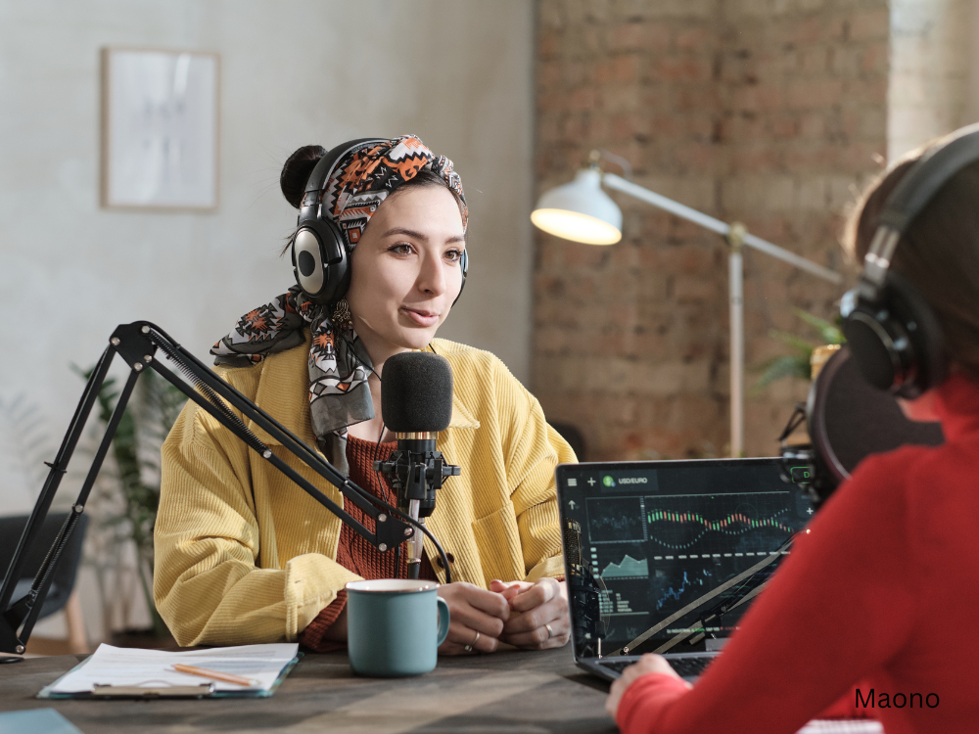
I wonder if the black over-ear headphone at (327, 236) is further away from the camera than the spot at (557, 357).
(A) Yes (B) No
(B)
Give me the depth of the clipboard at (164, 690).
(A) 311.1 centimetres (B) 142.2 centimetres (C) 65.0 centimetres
(B)
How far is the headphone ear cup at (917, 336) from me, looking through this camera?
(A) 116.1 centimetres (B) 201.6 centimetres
(A)
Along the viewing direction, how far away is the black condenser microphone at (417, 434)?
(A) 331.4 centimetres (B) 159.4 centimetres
(B)
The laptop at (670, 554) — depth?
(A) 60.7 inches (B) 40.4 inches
(A)
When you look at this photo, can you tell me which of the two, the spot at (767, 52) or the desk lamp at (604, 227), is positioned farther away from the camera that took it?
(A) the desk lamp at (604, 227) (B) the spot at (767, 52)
(B)
